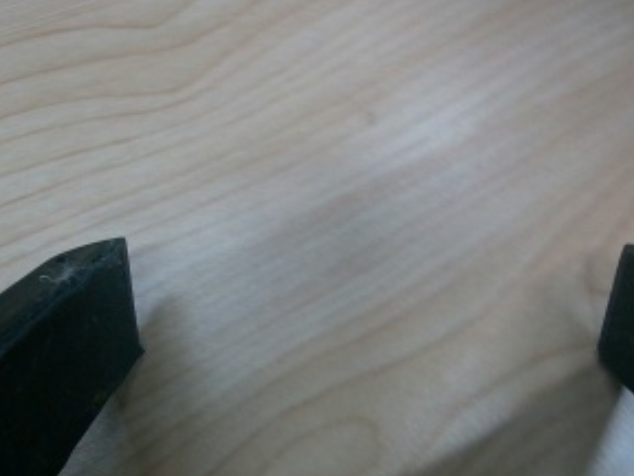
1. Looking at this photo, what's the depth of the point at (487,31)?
133mm
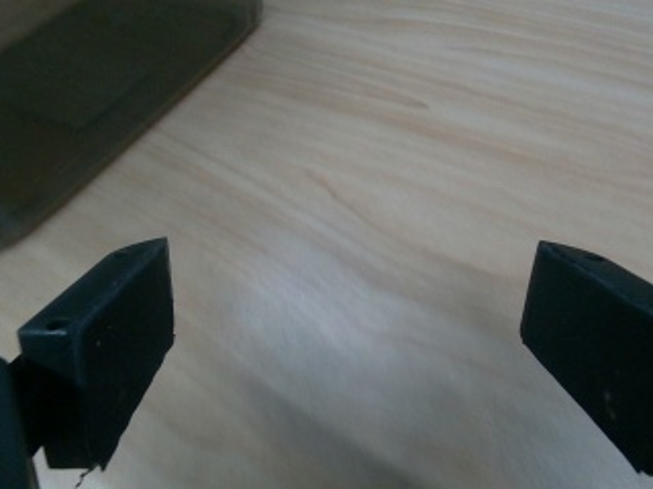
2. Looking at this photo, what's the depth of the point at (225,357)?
127mm
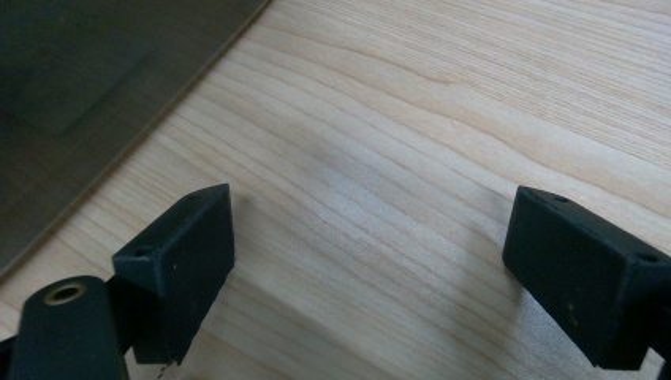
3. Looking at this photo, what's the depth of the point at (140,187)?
112mm
